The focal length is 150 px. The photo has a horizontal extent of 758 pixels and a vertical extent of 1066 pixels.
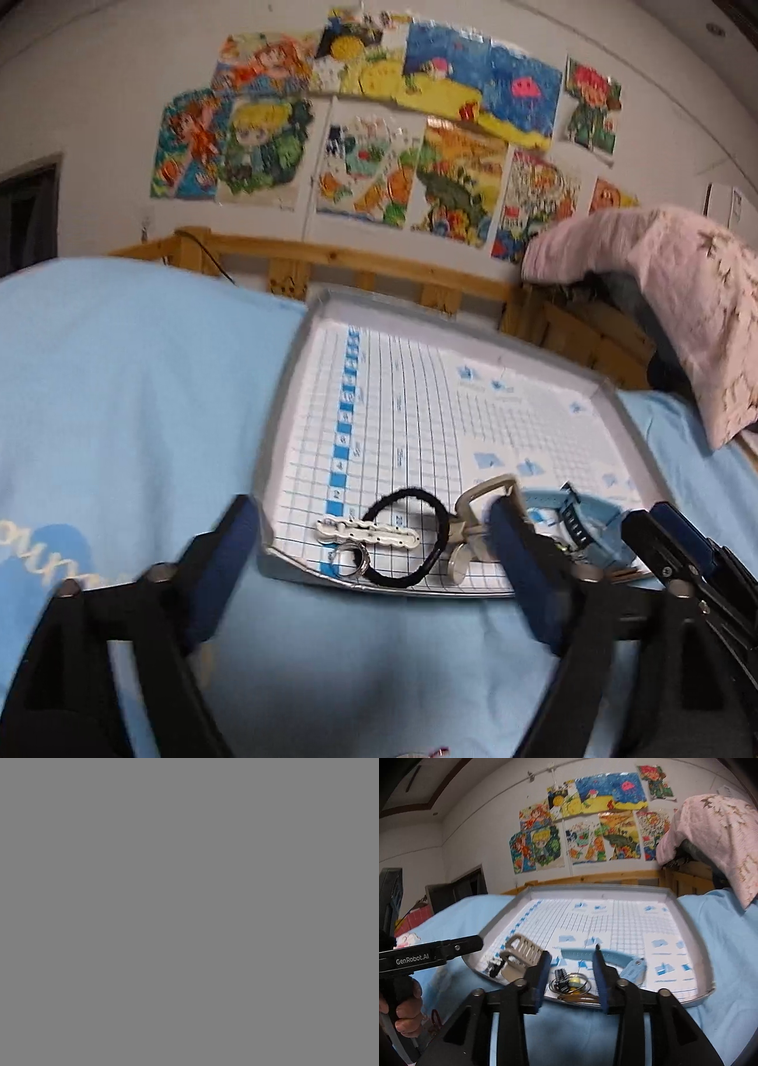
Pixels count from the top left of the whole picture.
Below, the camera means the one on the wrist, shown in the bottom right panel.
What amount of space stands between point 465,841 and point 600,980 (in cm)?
206.2

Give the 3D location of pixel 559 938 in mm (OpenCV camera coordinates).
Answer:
(-16, 31, 227)

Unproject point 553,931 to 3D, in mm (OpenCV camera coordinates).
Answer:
(-27, 21, 245)

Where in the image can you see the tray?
(694, 947)

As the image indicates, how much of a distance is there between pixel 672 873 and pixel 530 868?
1.073 m

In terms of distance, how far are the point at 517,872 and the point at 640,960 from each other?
129.6 centimetres

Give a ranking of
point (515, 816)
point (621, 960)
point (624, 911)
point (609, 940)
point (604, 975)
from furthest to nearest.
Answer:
point (515, 816) > point (624, 911) > point (609, 940) > point (621, 960) > point (604, 975)

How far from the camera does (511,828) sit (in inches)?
41.88

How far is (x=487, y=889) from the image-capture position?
4.646 feet

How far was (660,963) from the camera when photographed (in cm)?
15.4

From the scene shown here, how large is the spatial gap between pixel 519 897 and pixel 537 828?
96.2 cm

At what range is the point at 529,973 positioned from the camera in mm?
86

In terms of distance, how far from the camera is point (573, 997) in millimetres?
124

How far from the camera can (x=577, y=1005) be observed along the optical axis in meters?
0.124

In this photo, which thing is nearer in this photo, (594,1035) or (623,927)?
(594,1035)

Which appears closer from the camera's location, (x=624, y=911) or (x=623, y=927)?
(x=623, y=927)

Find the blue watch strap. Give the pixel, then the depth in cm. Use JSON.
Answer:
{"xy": [616, 956], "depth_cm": 15.6}

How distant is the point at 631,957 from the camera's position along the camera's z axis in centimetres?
13.9

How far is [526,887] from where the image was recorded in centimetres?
109.3
